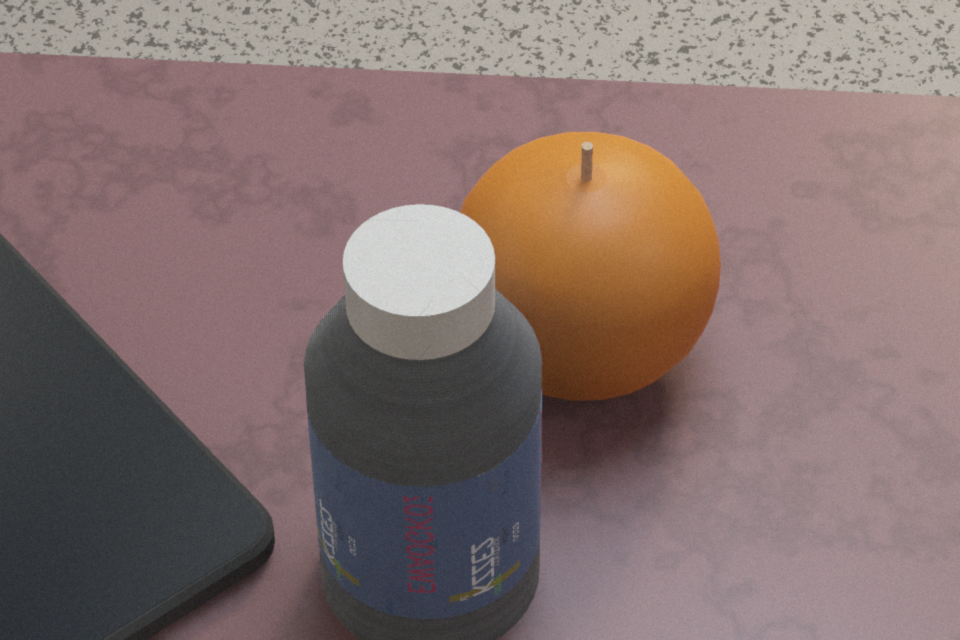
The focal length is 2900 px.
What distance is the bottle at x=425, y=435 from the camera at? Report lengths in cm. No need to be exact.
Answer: About 58 cm
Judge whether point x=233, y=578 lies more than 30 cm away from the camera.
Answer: Yes
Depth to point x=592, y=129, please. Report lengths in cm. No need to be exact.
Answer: About 74 cm
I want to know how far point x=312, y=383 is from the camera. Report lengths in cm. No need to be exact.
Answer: About 59 cm
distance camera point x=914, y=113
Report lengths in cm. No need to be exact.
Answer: About 74 cm
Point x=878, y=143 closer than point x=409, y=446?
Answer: No
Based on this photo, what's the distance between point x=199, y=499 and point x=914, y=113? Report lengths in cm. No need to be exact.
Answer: About 22 cm
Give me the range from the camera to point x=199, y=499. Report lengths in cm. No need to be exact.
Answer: About 65 cm
